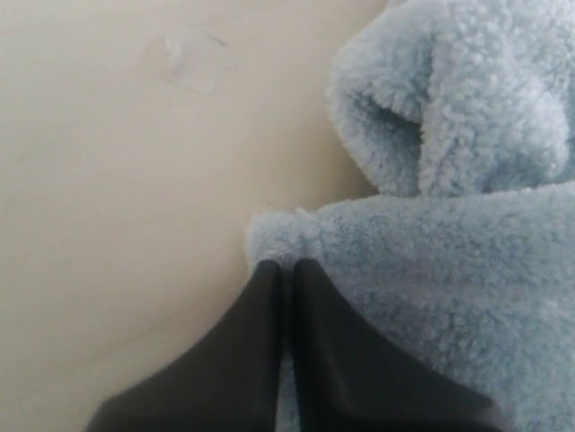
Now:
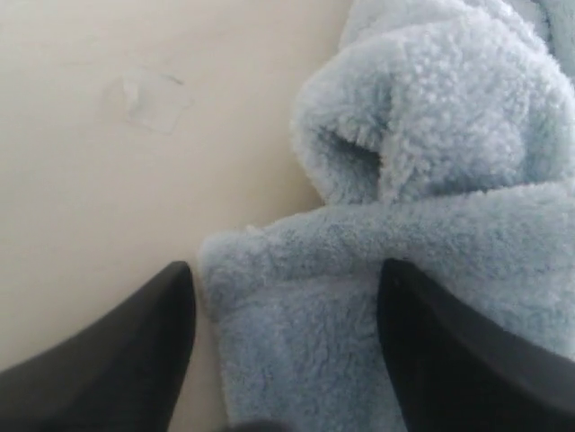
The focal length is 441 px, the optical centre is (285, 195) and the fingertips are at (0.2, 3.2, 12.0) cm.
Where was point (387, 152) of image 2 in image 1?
[427, 124]
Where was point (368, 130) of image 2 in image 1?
[405, 96]
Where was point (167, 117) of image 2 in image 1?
[206, 78]
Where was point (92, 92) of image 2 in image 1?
[136, 48]
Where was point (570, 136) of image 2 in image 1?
out of view
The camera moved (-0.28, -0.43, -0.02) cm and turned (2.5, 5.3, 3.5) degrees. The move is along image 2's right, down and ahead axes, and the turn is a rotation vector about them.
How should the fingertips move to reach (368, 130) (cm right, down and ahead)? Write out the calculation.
In image 1: (405, 96)
Lens distortion: small
Corrected for the turn = (405, 96) rotated by (-2.5, -5.3, -3.5) degrees = (356, 112)
Shift in y = 112 - 130 = -18 px
Pixels from centre = 112 - 195 = -83 px
Depth = (focal length × move down - pixels from centre × move ahead) / shift = (441 × (-0.43) - (-83) × (-0.02)) / (-18) = (-189.63 - 1.66) / (-18) = -191.29 / (-18) = 10.6 cm
Right of the camera = (x - centre x) × depth / focal length = (368 - 285) × 10.6 / 441 = 2.0 cm
Down from the camera = (y - centre y) × depth / focal length = (130 - 195) × 10.6 / 441 = -1.6 cm
Offset = (right, down, depth) - fingertips = (2.0, -1.6, 10.6) - (0.2, 3.2, 12.0) = (1.8, -4.8, -1.4) cm
Would closing now pinch that exact spot? no
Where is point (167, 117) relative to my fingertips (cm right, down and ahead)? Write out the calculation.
In image 1: (206, 78)
Lens distortion: small, but the point shifts too little to triangulate reliably
Depth ≈ 14.1 cm
Right of the camera = (x - centre x) × depth / focal length = (167 - 285) × 14.1 / 441 = -3.8 cm
Down from the camera = (y - centre y) × depth / focal length = (117 - 195) × 14.1 / 441 = -2.5 cm
Offset = (right, down, depth) - fingertips = (-3.8, -2.5, 14.1) - (0.2, 3.2, 12.0) = (-4.0, -5.7, 2.1) cm
Would closing now pinch that exact spot? no
